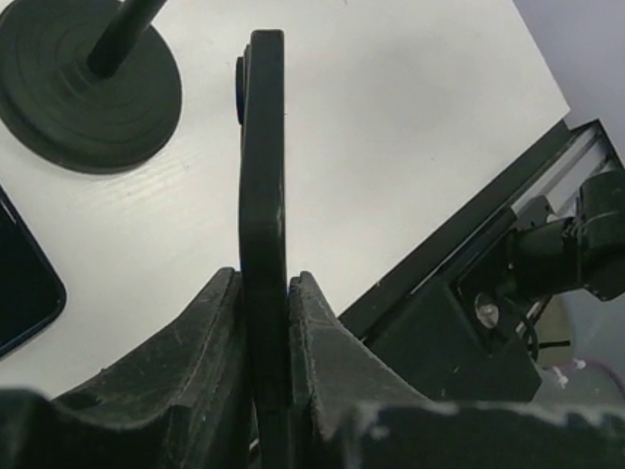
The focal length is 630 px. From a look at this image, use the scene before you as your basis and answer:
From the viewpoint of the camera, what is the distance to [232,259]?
39.2 cm

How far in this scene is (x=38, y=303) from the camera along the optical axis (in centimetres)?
30.1

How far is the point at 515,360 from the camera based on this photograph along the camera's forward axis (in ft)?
1.806

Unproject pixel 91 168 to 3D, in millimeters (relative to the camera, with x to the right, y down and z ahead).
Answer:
(-122, -36, 342)

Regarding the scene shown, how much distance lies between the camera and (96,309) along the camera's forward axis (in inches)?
12.91

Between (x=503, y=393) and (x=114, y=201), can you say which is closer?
(x=114, y=201)

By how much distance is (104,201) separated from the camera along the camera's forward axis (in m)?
0.347

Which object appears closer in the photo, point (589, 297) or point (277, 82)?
point (277, 82)

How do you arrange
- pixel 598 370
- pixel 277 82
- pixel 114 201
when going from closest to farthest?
pixel 277 82, pixel 114 201, pixel 598 370

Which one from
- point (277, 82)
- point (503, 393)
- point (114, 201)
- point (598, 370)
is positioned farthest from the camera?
point (598, 370)

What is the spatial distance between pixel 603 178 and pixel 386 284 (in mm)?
188

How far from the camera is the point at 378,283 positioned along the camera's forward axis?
1.553 feet

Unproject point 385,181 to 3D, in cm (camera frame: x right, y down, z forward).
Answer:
(5.8, -4.3, 51.0)

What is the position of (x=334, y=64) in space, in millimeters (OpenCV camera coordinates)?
(17, -137, 508)

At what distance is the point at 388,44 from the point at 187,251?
0.984ft

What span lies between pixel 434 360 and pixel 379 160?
0.162 metres

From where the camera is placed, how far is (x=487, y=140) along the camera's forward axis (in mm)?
628

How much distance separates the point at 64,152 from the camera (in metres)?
0.331

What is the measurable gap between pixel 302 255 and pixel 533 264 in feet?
0.753

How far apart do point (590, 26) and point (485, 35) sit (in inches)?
6.33

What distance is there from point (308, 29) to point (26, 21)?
0.750ft

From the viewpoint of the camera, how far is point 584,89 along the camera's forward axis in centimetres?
78.9

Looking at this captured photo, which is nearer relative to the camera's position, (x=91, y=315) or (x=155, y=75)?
(x=91, y=315)
